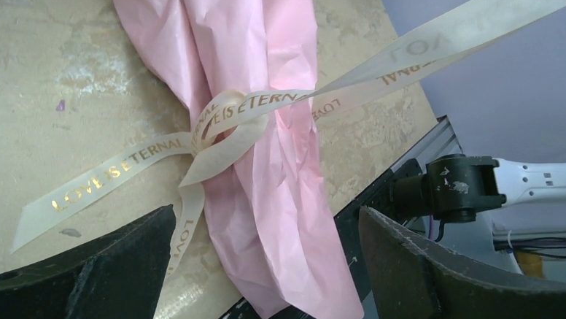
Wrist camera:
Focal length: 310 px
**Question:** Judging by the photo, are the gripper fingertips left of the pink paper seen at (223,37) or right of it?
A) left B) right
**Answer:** B)

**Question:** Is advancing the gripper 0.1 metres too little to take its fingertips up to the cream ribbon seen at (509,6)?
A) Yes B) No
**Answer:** B)

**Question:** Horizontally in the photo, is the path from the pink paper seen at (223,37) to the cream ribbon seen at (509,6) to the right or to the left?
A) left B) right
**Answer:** B)

